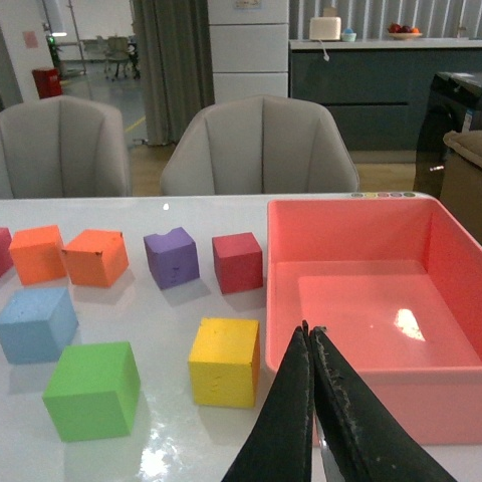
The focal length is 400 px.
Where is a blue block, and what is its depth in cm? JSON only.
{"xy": [35, 325], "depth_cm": 42.6}
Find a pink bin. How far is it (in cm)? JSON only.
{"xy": [459, 353], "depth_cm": 44.8}
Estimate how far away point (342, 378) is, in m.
0.078
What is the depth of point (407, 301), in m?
0.533
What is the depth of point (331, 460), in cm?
7.8
